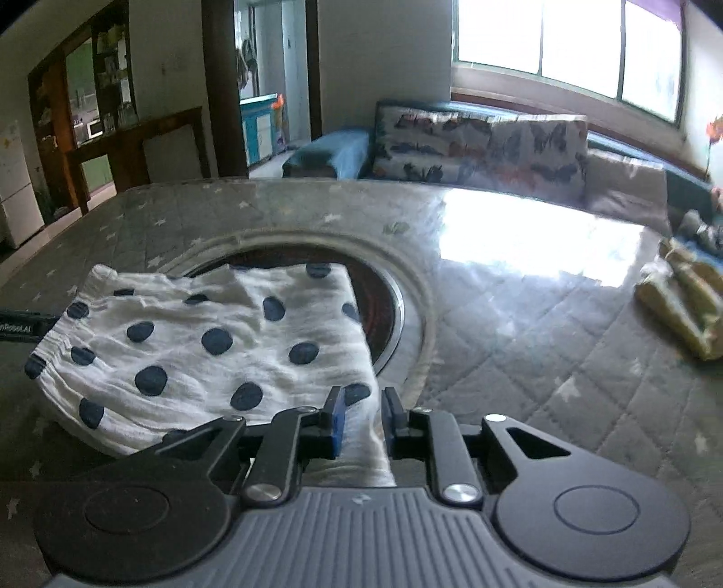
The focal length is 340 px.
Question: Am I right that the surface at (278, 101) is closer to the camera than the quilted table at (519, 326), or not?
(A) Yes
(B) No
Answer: B

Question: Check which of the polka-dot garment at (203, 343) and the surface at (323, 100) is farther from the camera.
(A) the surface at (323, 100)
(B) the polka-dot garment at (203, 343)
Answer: A

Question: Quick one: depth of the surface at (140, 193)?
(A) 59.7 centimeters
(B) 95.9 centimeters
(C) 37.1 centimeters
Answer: A

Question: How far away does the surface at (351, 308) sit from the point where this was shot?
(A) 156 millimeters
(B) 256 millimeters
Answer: B

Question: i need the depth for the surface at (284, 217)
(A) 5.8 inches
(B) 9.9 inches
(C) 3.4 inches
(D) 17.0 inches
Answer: D

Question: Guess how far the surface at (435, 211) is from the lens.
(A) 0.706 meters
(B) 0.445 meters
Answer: B

